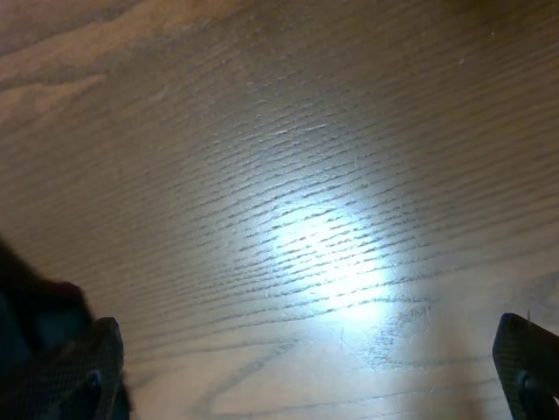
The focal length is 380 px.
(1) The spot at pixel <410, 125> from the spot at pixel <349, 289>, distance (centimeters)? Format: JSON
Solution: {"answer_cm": 9.9}
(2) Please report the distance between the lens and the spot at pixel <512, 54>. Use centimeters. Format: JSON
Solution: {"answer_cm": 15.6}
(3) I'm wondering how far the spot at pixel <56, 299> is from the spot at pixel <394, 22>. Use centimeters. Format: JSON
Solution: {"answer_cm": 25.6}
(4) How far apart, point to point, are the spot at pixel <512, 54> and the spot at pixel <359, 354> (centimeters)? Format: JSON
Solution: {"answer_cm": 18.5}
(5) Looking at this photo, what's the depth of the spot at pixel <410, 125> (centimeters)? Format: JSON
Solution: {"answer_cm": 17.5}
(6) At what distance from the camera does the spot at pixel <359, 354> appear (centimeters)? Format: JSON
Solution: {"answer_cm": 23.7}
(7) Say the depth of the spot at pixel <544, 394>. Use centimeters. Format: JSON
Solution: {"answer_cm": 7.1}
